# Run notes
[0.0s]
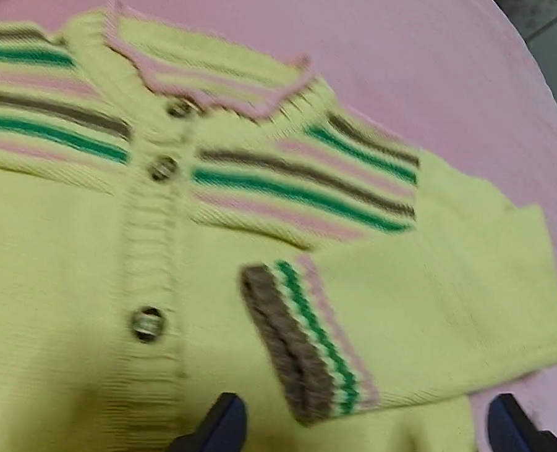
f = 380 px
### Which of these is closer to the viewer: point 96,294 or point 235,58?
Point 96,294.

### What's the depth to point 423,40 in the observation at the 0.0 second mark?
0.341 metres.

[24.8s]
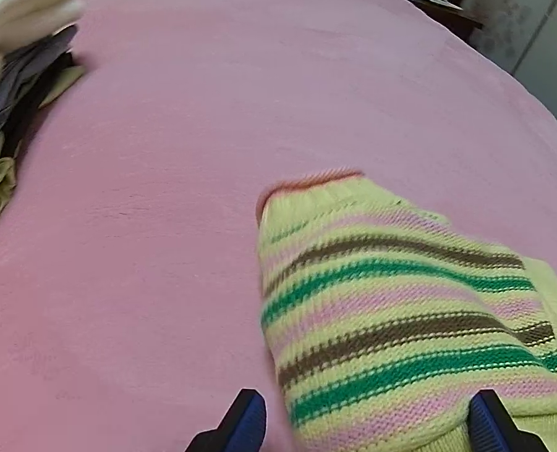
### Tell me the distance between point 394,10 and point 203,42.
0.587 metres.

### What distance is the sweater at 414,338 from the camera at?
0.119 metres.

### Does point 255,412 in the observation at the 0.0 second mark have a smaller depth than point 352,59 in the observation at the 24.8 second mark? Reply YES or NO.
YES.

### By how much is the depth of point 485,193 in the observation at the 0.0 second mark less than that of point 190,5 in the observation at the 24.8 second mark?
0.343 metres.

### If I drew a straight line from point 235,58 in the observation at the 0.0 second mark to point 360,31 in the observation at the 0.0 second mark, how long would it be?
0.140 metres.

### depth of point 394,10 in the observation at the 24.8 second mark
0.793 metres.

